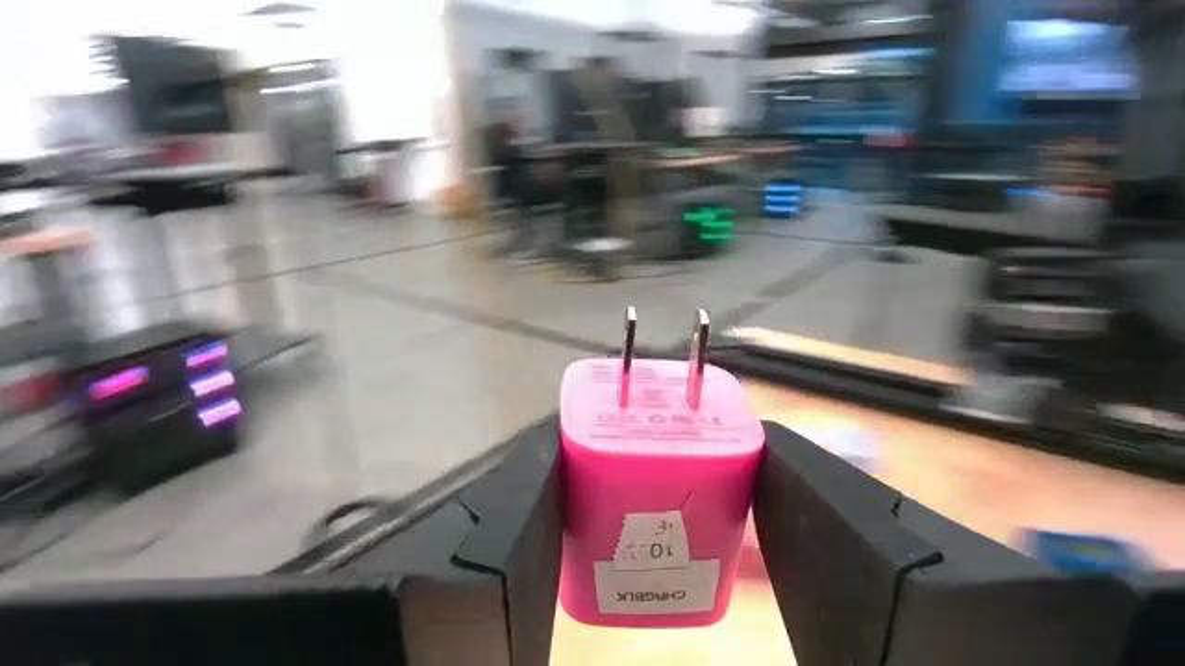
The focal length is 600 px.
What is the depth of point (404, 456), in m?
2.196
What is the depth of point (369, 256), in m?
5.273
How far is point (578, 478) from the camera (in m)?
0.093
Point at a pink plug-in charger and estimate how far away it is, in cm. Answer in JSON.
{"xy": [661, 491], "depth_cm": 9.3}
